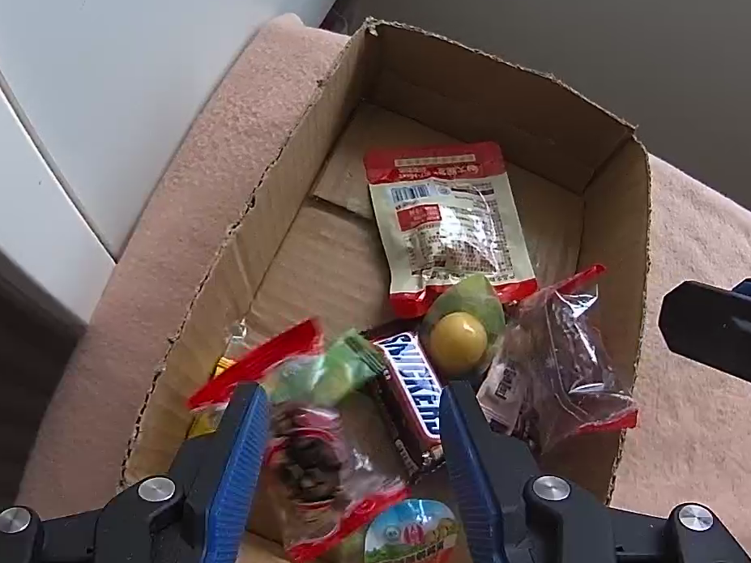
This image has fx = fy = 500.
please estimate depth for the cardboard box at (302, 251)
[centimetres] about 24.1cm
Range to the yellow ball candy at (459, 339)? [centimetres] about 20.9cm
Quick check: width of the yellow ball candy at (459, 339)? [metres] about 0.027m
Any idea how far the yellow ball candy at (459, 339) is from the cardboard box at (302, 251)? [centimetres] about 8.6cm
